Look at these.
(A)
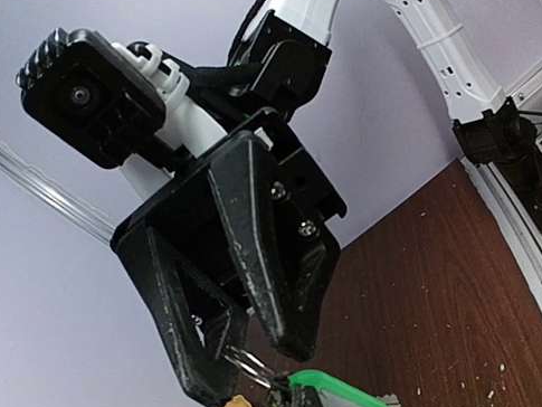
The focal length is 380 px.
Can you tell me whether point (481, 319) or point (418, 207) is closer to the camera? Point (481, 319)
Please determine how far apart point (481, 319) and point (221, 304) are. ~39 centimeters
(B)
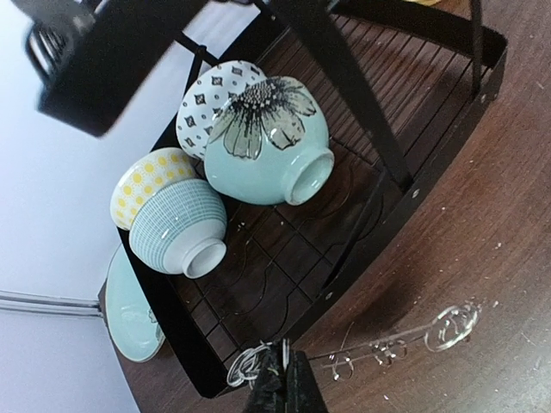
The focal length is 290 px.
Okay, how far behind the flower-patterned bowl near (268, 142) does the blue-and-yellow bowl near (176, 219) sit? ~5 centimeters
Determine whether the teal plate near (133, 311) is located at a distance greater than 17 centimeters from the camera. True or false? True
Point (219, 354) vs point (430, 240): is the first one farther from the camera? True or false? True
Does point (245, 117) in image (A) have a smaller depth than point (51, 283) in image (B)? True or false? True
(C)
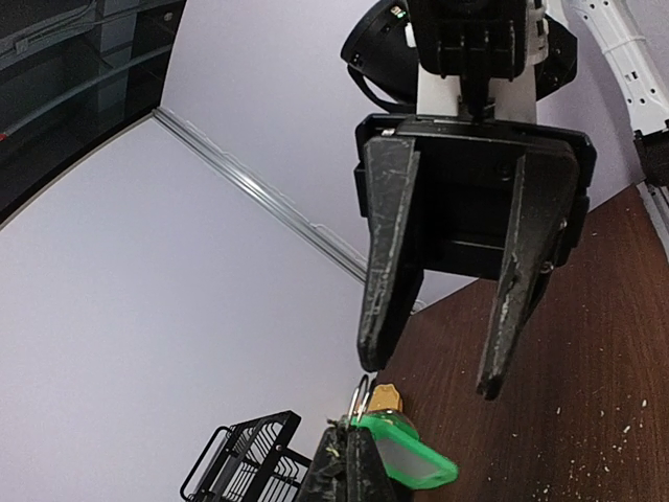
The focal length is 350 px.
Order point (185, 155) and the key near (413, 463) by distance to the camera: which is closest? The key near (413, 463)
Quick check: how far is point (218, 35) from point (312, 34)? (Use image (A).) ~39 centimeters
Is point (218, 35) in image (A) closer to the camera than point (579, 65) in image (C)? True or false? False
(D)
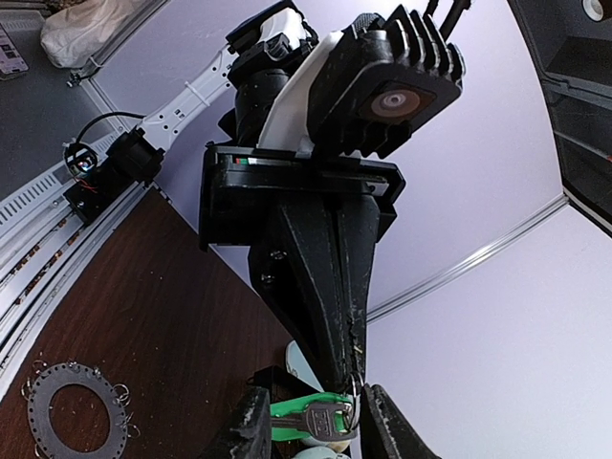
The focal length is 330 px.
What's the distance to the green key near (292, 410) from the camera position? ~11 centimeters
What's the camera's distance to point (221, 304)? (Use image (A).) ~16 centimeters
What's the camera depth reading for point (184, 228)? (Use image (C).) ~78 centimeters
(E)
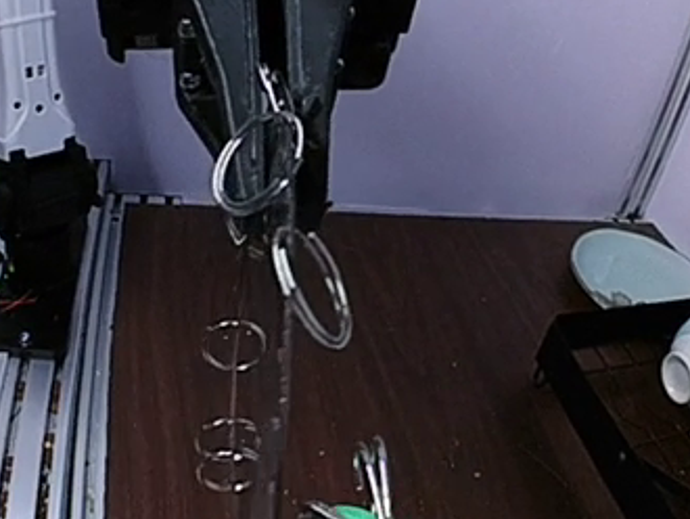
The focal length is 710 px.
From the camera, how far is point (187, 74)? ~20 centimeters
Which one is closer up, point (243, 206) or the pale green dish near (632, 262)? Point (243, 206)
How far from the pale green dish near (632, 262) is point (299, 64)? ~74 centimeters
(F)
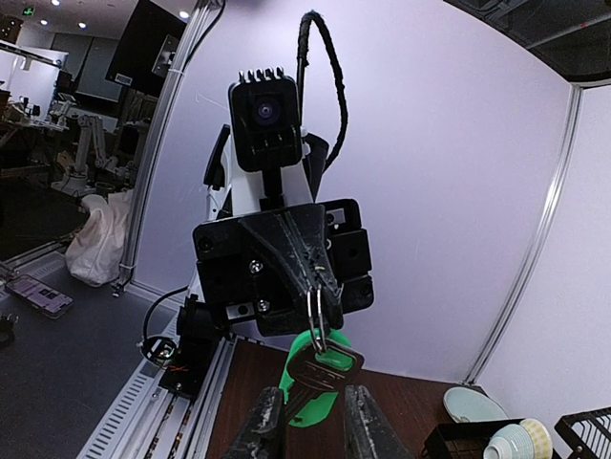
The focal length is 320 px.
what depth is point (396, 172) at ~71 centimeters
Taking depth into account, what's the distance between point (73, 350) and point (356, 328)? ~64 centimeters
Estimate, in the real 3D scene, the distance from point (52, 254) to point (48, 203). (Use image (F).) ~275 centimeters
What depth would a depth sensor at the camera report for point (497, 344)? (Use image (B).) ~17 centimeters
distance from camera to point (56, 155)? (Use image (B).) ~30 centimeters
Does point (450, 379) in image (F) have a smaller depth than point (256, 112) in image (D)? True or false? False
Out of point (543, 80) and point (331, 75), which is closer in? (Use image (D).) Point (331, 75)
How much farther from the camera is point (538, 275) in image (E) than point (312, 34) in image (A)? 53 centimeters
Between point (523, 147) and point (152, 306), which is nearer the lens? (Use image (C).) Point (523, 147)
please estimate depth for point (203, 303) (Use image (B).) ~31 centimeters
